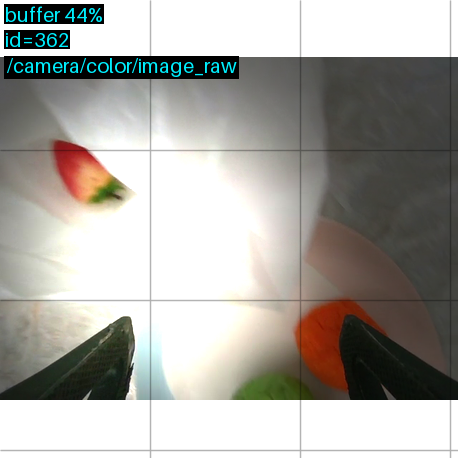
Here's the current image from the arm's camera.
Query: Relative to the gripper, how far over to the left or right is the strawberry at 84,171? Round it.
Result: 0.15 meters to the left
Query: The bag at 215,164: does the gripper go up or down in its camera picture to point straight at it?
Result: up
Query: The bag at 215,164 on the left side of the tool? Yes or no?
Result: yes
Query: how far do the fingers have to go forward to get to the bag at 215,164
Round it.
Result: approximately 0.08 meters
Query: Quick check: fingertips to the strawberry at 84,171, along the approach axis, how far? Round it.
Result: approximately 0.20 meters
